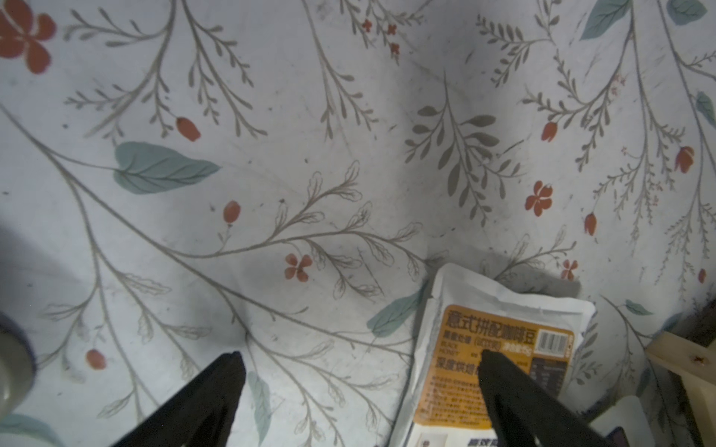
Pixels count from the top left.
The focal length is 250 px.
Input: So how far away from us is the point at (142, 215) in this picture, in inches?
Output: 3.6
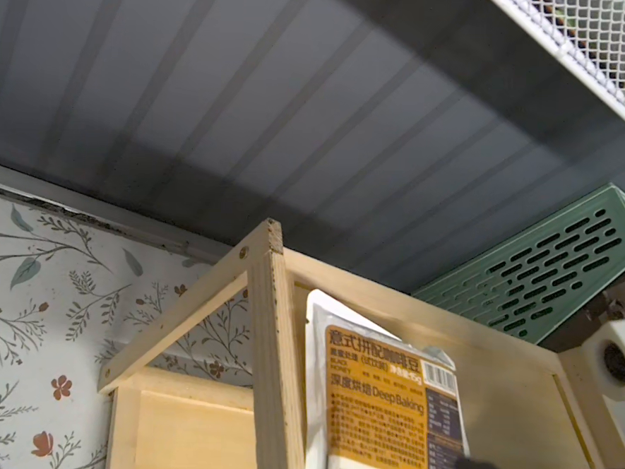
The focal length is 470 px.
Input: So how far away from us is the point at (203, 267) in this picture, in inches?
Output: 19.3
